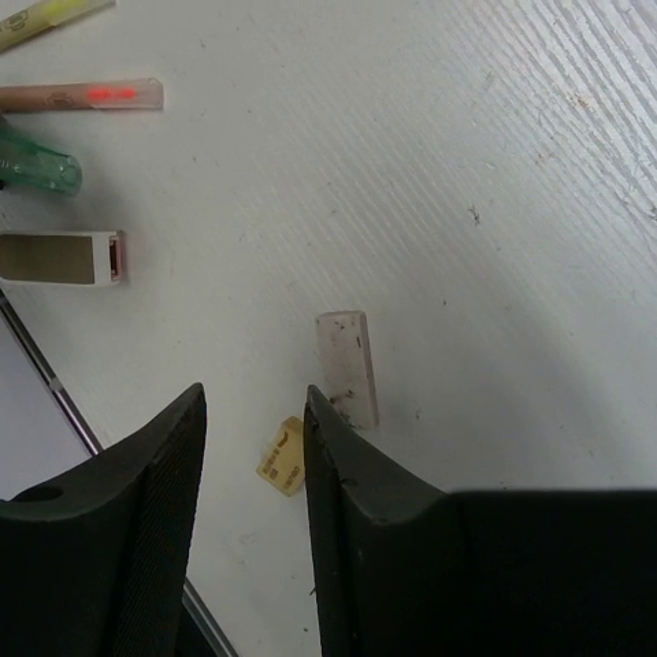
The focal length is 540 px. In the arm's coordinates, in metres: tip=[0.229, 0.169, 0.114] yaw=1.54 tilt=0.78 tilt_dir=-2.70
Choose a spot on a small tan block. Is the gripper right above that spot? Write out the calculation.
Small tan block: pixel (281, 468)
Spot straight below the gripper: (352, 334)
Offset right in the picture ≈ -0.034 m
Offset up in the picture ≈ -0.070 m
Picture right, in the arm's axes = (cos(yaw), sin(yaw)) = (cos(1.54), sin(1.54)) = (0.031, 1.000)
Picture up, in the arm's axes = (-sin(yaw), cos(yaw)) = (-1.000, 0.031)
Move = offset right × picture right + offset up × picture up = -0.034 × (0.031, 1.000) + (-0.070) × (-1.000, 0.031) = (0.069, -0.036) m
Target = tip + move = (0.229, 0.169) + (0.069, -0.036) = (0.298, 0.133) m
Length of the move = √(0.069² + (-0.036)²) = 0.078 m
Lined up (within 0.02 m)? 0.078 ≥ 0.02, so no
